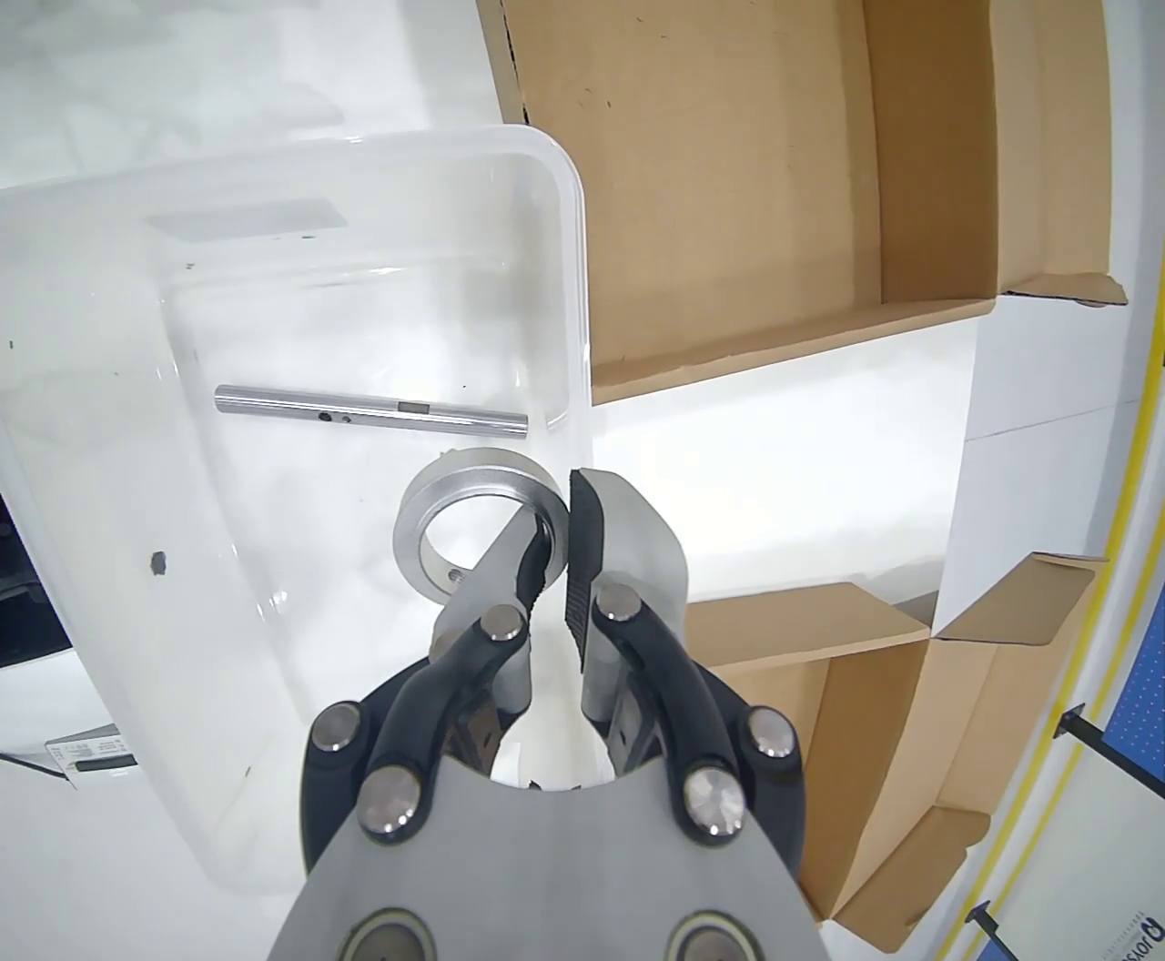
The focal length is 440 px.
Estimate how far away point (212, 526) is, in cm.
23.4
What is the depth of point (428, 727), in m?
0.068
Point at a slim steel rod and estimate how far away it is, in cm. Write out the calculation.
Position in the image: (363, 415)
Edges: (214, 397), (527, 425)
Size in the image = sqrt((527 - 214)**2 + (425 - 397)**2) = 314 px
True size ~ 16.1 cm
Distance from the camera = focal length * true size / size in the image = 440 * 16.1 / 314 = 22.6 cm
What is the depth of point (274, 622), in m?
0.261
